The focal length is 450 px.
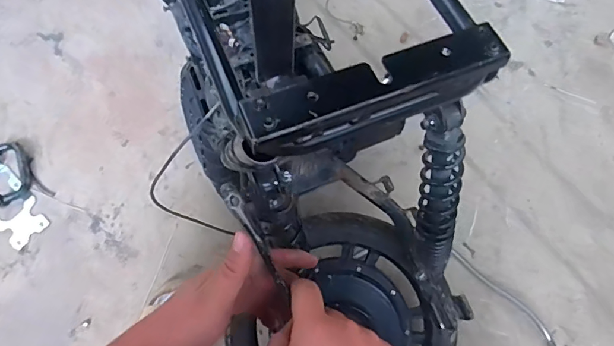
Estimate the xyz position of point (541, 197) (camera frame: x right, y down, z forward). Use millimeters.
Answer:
(504, 53, 921)

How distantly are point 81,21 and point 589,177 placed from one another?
1.314 meters

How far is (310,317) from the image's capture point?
1.057ft

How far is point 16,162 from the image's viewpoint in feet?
3.480

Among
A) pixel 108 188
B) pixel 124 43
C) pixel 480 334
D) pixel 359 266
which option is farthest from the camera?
pixel 124 43

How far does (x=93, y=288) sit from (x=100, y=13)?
2.405ft

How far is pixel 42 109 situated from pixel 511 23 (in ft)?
3.904

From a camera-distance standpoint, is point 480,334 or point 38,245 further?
point 38,245

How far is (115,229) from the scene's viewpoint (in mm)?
978

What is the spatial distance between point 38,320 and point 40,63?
2.116 ft

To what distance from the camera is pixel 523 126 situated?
99.3cm

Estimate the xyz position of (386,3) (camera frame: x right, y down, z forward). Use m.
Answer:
(0.209, -0.437, 1.142)

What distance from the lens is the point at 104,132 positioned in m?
1.093

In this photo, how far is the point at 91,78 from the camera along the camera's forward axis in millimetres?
1154

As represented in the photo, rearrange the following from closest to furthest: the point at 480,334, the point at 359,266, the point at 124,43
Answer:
the point at 359,266 → the point at 480,334 → the point at 124,43

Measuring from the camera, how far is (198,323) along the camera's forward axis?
0.344 metres

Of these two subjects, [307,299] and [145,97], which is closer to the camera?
[307,299]

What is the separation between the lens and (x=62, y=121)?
1.104 metres

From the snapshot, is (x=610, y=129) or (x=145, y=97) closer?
(x=610, y=129)

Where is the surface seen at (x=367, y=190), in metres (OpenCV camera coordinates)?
(0.094, 0.027, 0.679)

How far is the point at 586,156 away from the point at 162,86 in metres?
0.986

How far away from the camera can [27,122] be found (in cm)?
110.7

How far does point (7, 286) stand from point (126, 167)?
325 mm
